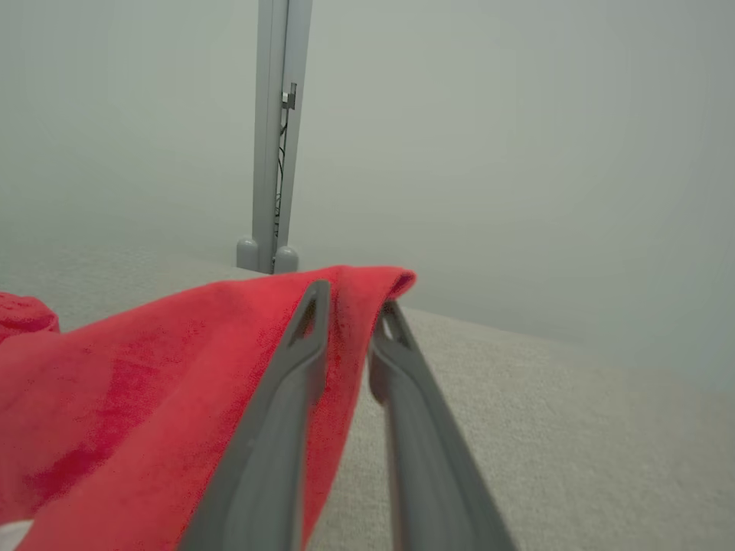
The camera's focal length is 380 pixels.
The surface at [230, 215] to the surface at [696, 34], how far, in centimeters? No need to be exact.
66 cm.

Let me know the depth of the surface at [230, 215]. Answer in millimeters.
616 mm.

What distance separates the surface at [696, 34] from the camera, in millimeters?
418 mm.

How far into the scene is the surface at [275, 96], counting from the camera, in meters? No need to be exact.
0.52 m.

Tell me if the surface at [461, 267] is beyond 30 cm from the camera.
Yep.

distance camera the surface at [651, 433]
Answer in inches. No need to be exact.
11 in.

